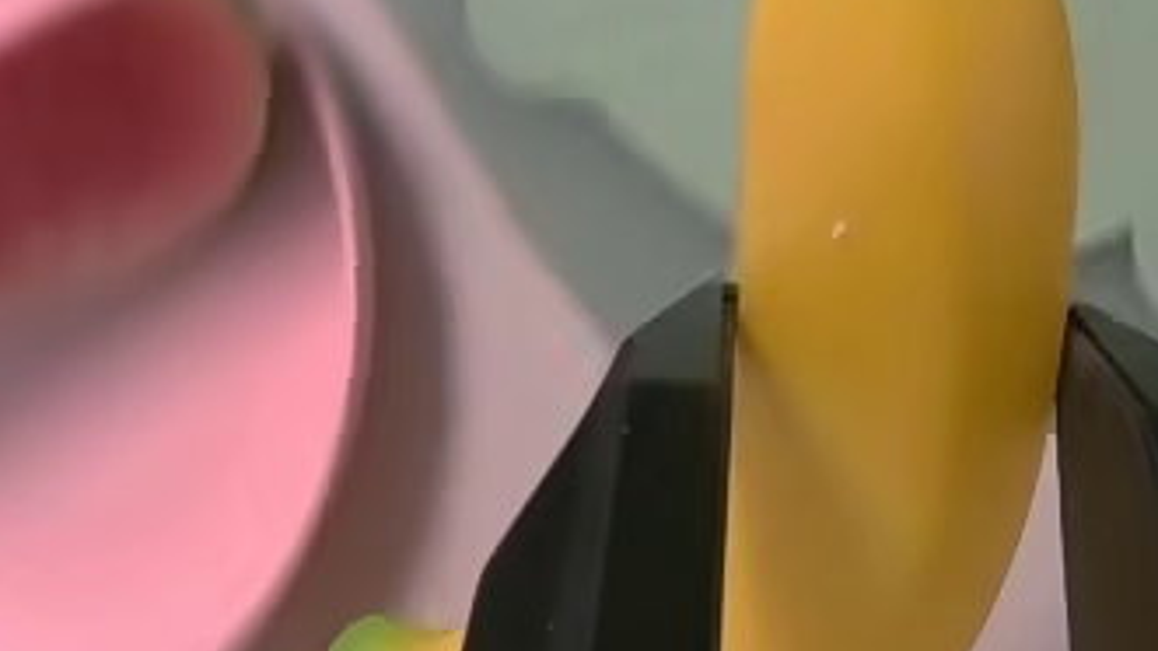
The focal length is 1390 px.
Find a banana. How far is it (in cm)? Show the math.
Pixel: (890, 306)
Opposite edges: (735, 311), (1060, 326)
Size in the image = sqrt((1060 - 735)^2 + (326 - 311)^2) = 325 px
Real size: about 2.9 cm
Distance from the camera = focal length * real size / size in the image = 1390 * 2.9 / 325 = 12.4 cm
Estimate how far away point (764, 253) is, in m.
0.122
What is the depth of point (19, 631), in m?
0.309
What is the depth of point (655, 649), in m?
0.084
